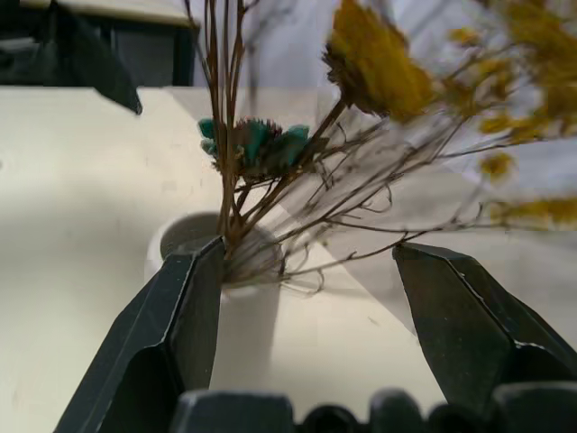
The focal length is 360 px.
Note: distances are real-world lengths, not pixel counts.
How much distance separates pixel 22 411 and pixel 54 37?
219 mm

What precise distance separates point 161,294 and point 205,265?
0.046 feet

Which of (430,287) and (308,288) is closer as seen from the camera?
(430,287)

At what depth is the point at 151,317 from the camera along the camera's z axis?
2.45 inches

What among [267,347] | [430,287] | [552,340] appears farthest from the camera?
[267,347]

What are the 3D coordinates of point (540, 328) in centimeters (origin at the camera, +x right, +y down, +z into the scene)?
(4.5, 2.0, 6.2)

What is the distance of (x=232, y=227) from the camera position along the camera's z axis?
0.675 feet

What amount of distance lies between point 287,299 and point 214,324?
25.4cm

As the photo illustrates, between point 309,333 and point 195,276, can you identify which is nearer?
point 195,276

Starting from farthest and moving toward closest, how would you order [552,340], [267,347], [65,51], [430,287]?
[267,347], [65,51], [430,287], [552,340]

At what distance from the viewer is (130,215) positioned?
0.382 metres

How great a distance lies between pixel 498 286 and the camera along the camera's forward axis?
0.232 ft

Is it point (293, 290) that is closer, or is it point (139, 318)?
point (139, 318)

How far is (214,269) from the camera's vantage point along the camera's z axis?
0.285 feet

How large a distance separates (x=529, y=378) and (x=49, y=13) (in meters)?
0.242

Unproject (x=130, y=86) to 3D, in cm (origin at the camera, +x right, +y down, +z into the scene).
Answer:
(-8.6, -7.2, 19.6)

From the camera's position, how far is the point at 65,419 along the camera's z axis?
0.174ft

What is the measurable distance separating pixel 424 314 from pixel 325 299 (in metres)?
0.264

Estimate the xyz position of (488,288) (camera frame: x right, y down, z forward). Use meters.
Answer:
(0.041, 0.015, 0.070)

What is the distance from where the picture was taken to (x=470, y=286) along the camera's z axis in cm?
7.1

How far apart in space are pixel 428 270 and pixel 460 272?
0.43 inches

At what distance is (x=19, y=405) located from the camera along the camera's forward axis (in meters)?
0.216

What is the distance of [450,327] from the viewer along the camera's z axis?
0.246ft
